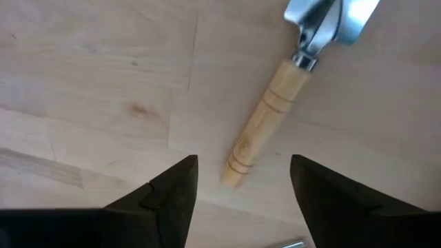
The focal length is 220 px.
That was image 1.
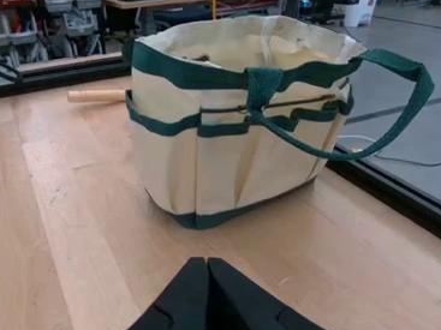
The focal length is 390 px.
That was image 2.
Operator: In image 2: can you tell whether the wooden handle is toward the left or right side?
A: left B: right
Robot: A
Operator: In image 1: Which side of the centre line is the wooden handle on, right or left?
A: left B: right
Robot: B
